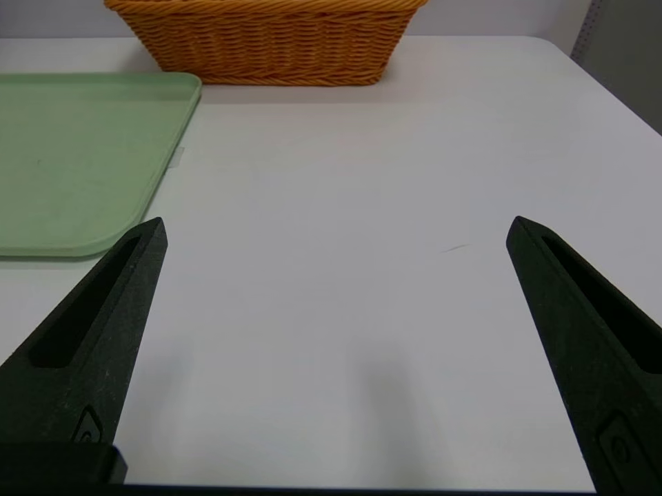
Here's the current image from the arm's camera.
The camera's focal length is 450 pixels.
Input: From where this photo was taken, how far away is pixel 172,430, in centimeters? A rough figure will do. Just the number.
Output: 19
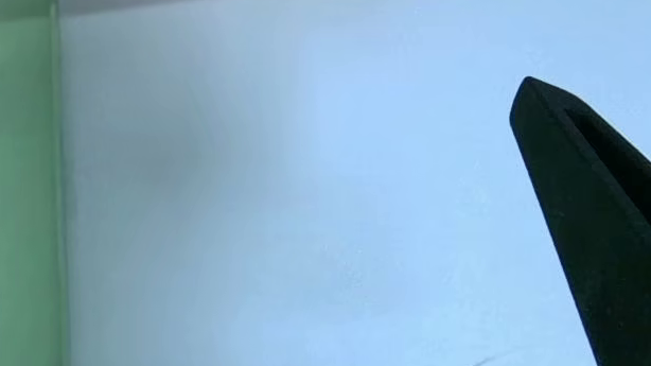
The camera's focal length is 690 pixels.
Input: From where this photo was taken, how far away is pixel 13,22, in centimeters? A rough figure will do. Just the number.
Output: 36
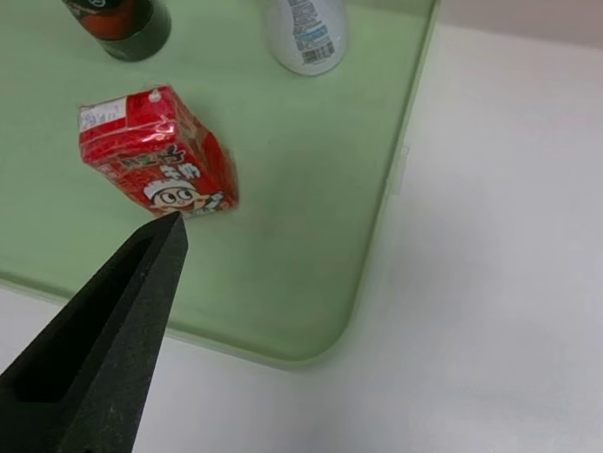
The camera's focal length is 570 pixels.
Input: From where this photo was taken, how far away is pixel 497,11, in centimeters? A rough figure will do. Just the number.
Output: 35
